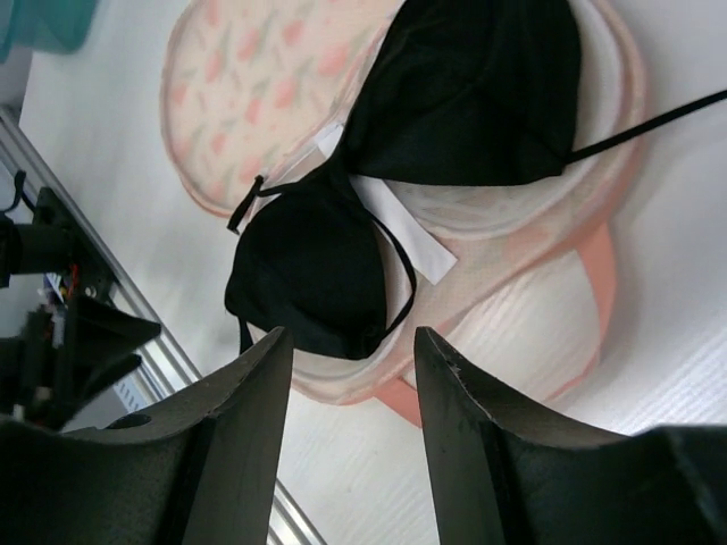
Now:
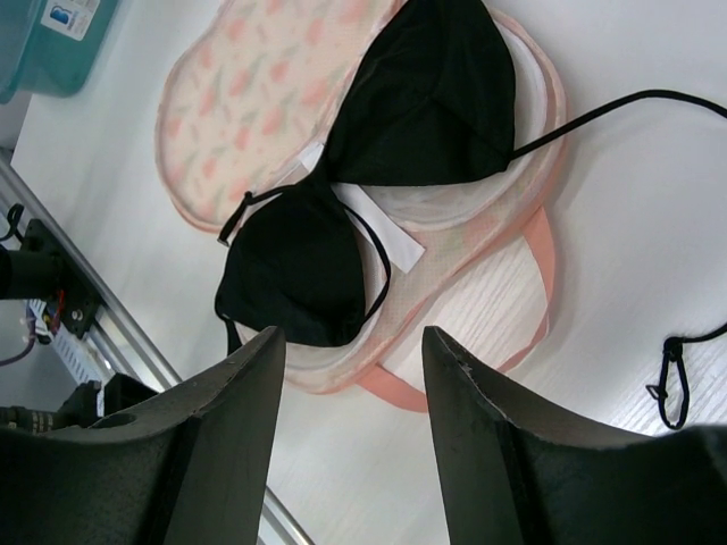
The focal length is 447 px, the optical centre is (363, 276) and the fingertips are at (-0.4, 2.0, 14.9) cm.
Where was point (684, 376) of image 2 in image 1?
out of view
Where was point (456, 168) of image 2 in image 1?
[500, 170]
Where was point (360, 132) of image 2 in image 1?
[386, 118]
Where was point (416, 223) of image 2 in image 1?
[448, 229]
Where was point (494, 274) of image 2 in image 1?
[538, 292]
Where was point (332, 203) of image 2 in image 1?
[350, 200]
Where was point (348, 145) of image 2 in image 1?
[371, 133]
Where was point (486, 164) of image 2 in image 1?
[538, 166]
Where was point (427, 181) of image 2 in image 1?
[464, 181]
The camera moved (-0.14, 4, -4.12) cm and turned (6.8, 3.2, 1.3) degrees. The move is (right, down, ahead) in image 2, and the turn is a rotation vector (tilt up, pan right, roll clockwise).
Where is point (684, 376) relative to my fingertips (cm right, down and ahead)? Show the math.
In image 1: out of view, so can't triangulate
Estimated depth ≈ 24.6 cm
Right of the camera ≈ 18.0 cm
Down from the camera ≈ 5.6 cm
From the fingertips = (right, down, depth) - fingertips = (18.0, 5.6, 24.6) - (-0.4, 2.0, 14.9) = (18.4, 3.6, 9.7) cm
Between the fingers? no
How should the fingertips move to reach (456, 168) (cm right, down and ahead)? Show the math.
In image 1: (500, 170)
Lens distortion: small
With the camera's turn undone = (500, 170) rotated by (-6.8, -3.2, -1.3) degrees = (469, 223)
Disparity in y = 223 - 168 = 55 px
Pixels from centre = 223 - 276 = -53 px
Depth = (focal length × move down - pixels from centre × move ahead) / disparity = (447 × 4 - (-53) × (-4.12)) / 55 = (1788 - 218.36) / 55 = 1569.64 / 55 = 28.5 cm
Right of the camera = (x - centre x) × depth / focal length = (456 - 363) × 28.5 / 447 = 5.9 cm
Down from the camera = (y - centre y) × depth / focal length = (168 - 276) × 28.5 / 447 = -6.9 cm
From the fingertips = (right, down, depth) - fingertips = (5.9, -6.9, 28.5) - (-0.4, 2.0, 14.9) = (6.3, -8.9, 13.6) cm
Between the fingers? no
